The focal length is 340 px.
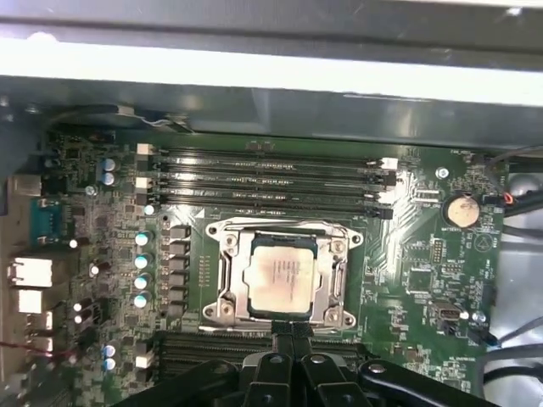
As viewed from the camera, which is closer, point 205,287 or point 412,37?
point 412,37

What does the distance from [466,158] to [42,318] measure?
29.5cm

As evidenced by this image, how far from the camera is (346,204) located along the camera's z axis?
0.721 feet

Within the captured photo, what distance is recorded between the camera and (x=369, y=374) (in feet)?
0.348

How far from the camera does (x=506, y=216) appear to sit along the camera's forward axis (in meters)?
0.233

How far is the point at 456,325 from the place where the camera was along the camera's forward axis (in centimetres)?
22.8

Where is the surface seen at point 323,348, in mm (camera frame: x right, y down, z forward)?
(35, 95, 226)

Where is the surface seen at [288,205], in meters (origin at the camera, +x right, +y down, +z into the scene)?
(0.011, -0.001, 0.221)

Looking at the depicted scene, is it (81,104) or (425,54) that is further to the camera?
(81,104)

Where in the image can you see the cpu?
[284,275]

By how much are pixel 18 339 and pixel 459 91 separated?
0.265m

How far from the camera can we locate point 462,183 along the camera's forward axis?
21.9 cm

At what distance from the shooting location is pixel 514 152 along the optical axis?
0.209 meters

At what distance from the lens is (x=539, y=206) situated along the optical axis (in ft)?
0.747

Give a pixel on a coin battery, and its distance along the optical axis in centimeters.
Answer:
(462,209), 21.5 centimeters

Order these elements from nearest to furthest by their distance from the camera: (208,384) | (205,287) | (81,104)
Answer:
(208,384)
(81,104)
(205,287)

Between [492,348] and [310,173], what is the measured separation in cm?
16.0

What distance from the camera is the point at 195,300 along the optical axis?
0.751 ft

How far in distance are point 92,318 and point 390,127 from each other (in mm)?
219
